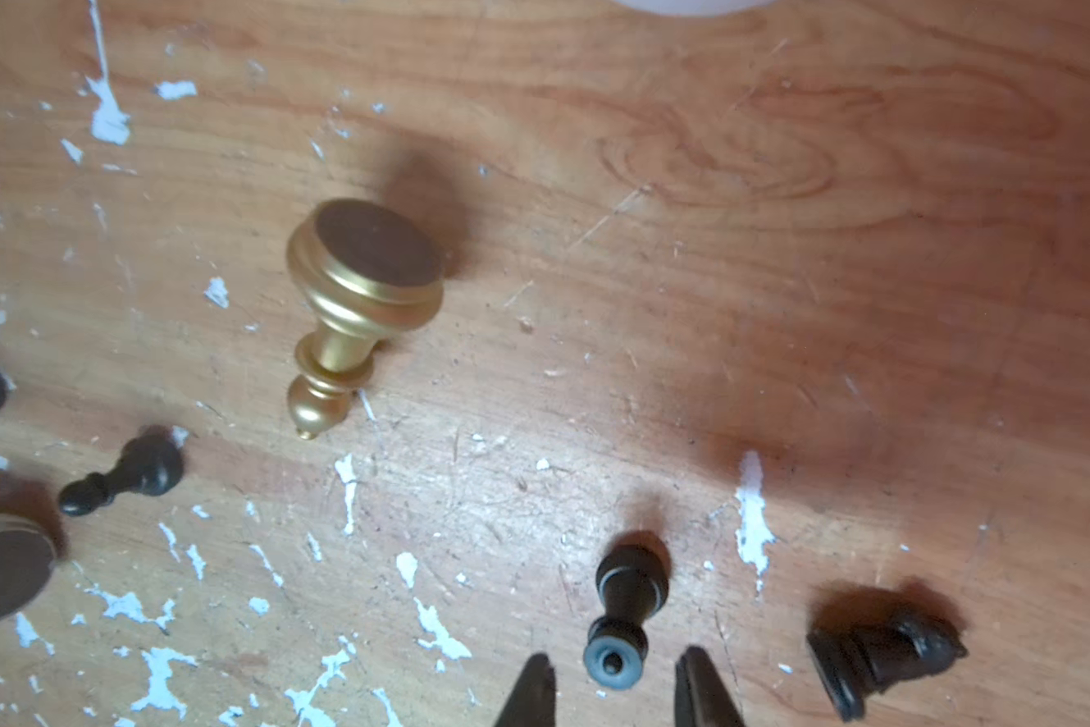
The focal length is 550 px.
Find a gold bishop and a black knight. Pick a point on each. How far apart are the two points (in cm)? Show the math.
Gold bishop: at (358, 296), depth ≈ 10.2 cm
Black knight: at (883, 655), depth ≈ 11.8 cm
Difference in the image plane ≈ 12.6 cm
Depth difference = 11.8 - 10.2 = 1.6 cm
Total distance = sqrt(difference in the image plane^2 + depth difference^2) = sqrt(12.6^2 + 1.6^2) = 12.7 cm
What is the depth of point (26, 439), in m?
0.162
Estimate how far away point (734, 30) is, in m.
0.105
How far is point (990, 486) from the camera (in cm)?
11.6
